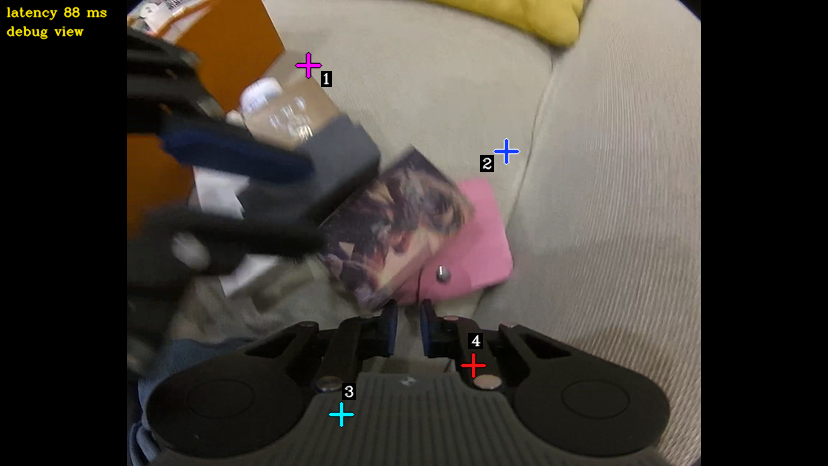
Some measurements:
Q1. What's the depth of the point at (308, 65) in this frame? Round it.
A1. Roughly 22 cm

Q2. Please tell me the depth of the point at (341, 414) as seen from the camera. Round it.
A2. Roughly 5 cm

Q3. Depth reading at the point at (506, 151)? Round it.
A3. Roughly 20 cm

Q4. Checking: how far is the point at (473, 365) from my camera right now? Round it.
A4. Roughly 7 cm

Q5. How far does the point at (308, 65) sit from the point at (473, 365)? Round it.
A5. Roughly 30 cm

